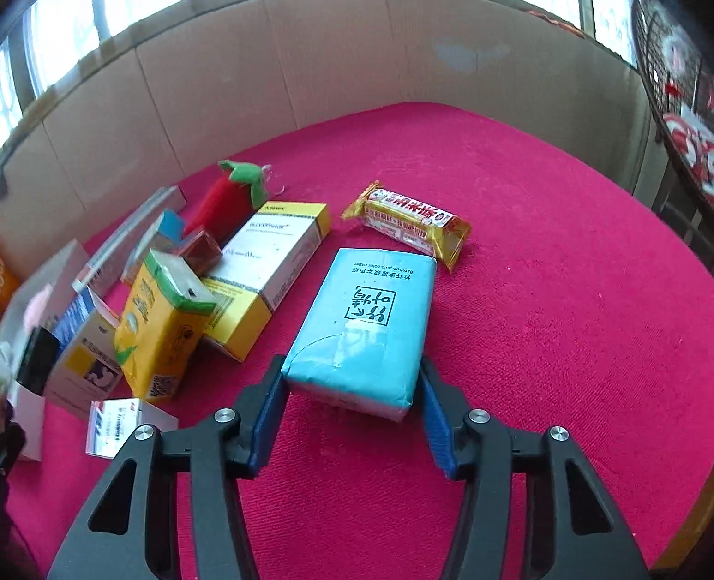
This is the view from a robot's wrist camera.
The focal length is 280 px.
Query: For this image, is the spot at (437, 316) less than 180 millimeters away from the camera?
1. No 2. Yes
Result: 2.
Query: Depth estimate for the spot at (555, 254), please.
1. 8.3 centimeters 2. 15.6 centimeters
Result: 2.
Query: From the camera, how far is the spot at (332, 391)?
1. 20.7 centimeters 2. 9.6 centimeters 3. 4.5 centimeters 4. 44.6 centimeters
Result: 2.
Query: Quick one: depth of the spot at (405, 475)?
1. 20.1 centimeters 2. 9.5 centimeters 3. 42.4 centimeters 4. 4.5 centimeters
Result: 2.
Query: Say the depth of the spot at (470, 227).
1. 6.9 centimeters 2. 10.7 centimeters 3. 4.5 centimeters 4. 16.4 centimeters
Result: 4.
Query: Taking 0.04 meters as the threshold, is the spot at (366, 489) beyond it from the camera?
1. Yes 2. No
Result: 1.
